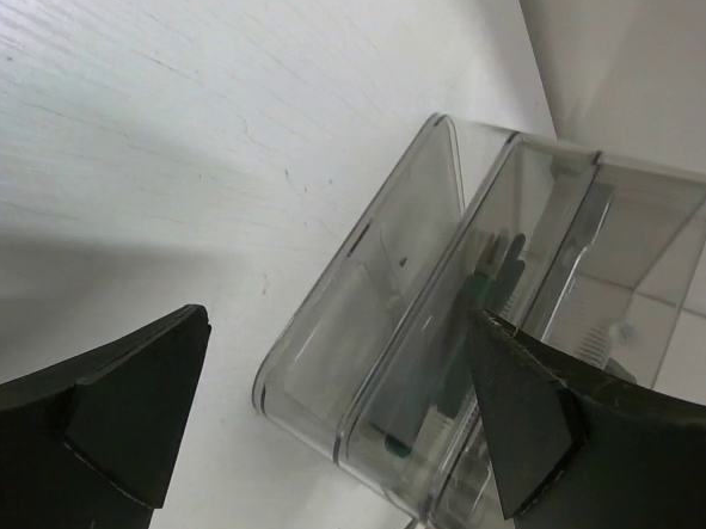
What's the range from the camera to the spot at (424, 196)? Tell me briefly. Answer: It's about 32.8 centimeters away.
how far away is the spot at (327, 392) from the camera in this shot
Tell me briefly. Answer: It's about 25.5 centimeters away.
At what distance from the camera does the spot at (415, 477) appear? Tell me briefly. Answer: 22.1 centimeters or so.
